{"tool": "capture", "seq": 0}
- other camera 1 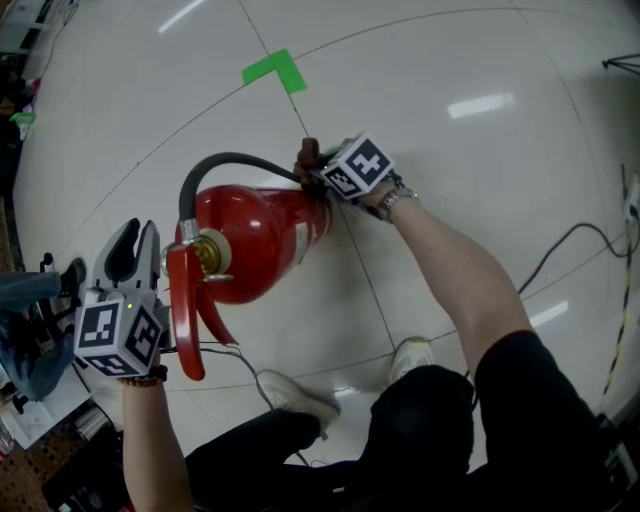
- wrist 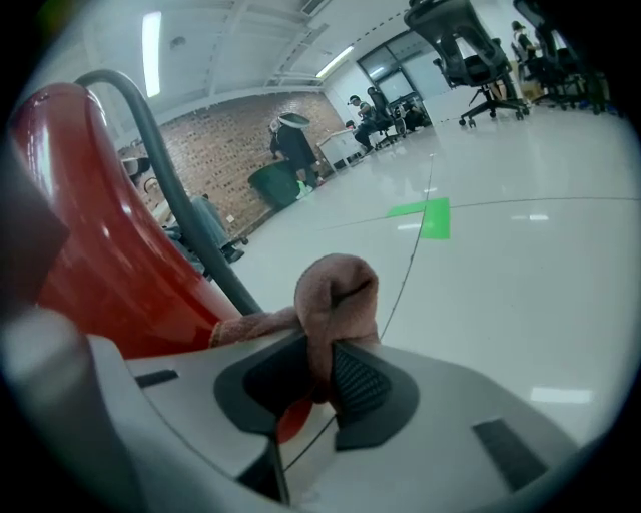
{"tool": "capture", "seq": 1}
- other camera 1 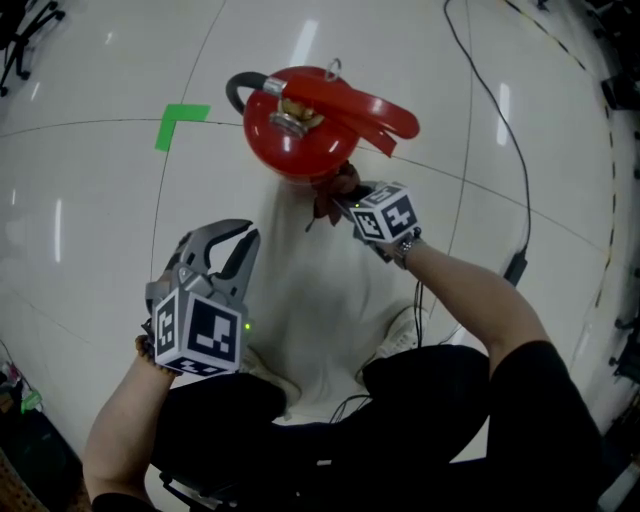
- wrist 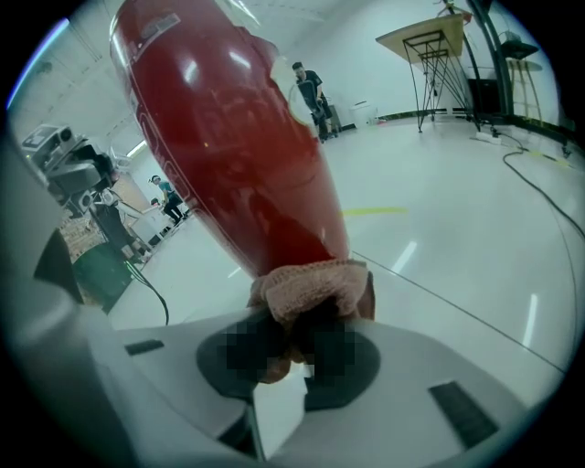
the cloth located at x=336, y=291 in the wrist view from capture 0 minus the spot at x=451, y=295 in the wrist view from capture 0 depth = -0.05 metres.
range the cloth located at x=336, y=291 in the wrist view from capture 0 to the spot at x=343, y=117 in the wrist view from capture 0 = 5.49 metres.
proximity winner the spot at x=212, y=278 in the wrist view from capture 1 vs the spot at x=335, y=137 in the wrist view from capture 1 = The spot at x=212, y=278 in the wrist view from capture 1.
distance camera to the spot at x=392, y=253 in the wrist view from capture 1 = 0.19 metres.
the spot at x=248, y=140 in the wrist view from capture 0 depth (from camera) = 2.17 metres.
